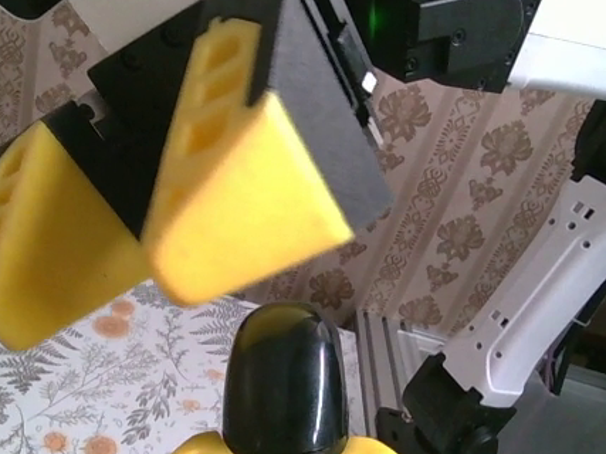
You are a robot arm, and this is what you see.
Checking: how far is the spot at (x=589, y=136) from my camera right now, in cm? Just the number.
43.4

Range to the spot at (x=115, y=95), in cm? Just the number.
16.6

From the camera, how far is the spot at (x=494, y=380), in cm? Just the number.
45.0

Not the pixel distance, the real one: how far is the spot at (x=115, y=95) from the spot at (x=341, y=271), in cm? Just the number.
65.8

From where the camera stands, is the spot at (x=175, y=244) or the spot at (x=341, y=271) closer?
spot at (x=175, y=244)

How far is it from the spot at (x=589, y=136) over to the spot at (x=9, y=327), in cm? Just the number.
43.1

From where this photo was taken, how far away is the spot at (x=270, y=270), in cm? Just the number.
10.5

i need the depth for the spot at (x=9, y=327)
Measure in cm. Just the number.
12.4

